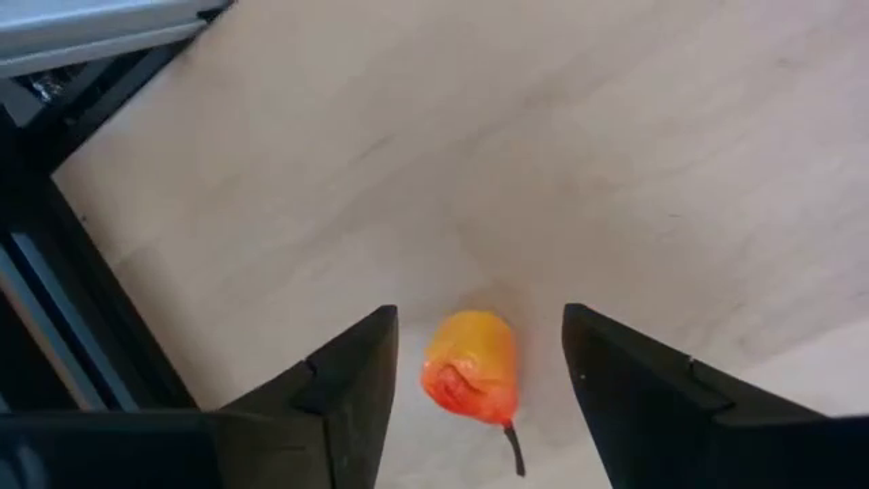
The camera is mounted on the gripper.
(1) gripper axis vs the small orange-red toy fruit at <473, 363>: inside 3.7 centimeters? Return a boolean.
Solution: True
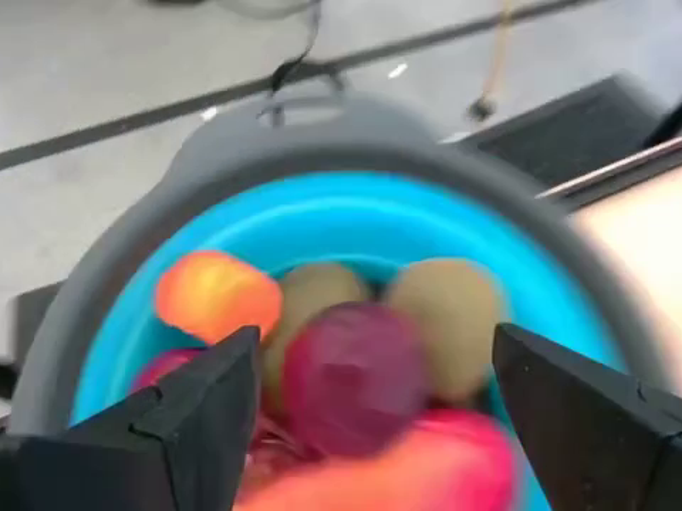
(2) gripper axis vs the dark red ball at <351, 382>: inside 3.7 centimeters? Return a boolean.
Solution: True
